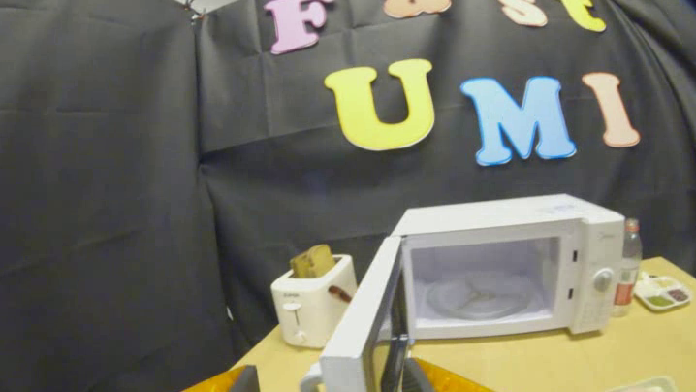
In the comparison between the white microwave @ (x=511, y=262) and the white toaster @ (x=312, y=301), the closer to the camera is the white toaster.
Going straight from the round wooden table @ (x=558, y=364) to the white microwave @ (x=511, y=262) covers 35.9 cm.
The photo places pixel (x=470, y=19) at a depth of 91.2 cm.
